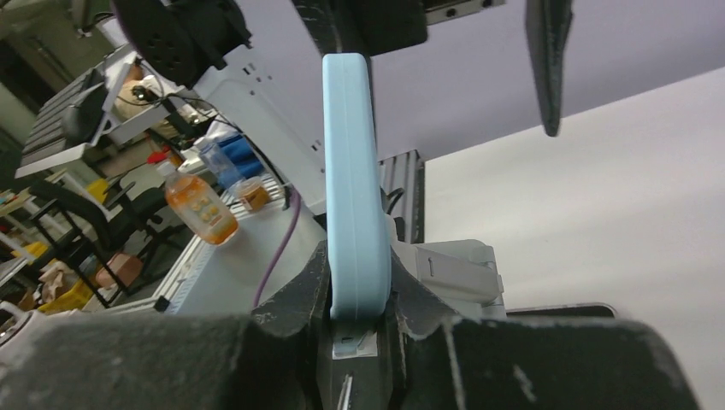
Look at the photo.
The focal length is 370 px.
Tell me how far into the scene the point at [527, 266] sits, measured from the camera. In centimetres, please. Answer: Roughly 42.8 centimetres from the viewpoint.
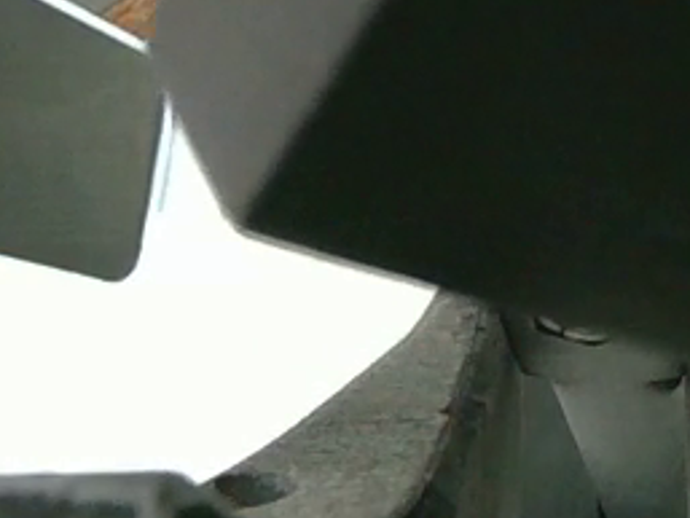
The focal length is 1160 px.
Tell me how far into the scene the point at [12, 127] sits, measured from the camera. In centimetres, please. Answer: Roughly 32.7 centimetres from the viewpoint.
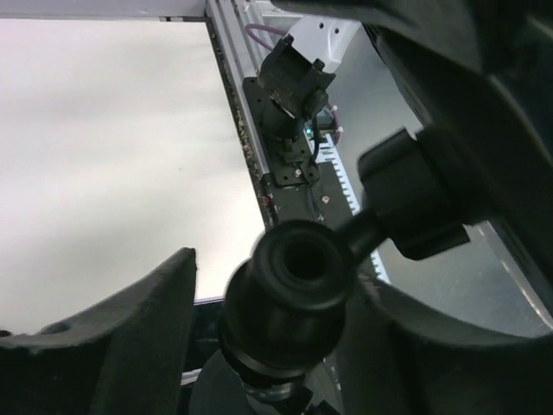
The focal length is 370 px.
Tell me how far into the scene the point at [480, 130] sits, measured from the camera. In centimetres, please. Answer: Roughly 6.3 centimetres from the viewpoint.
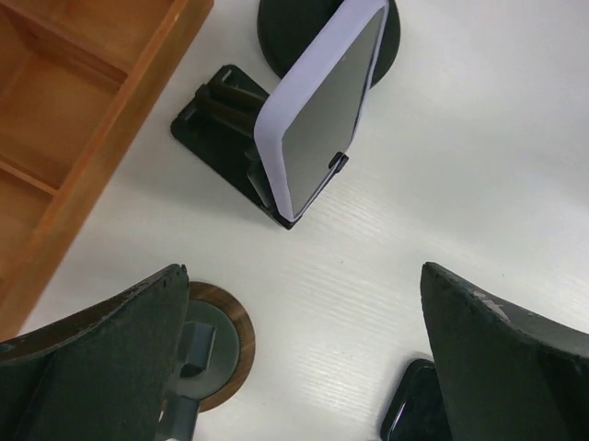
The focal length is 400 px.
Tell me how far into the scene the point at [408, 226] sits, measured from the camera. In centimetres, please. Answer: Roughly 31.7 centimetres from the viewpoint.
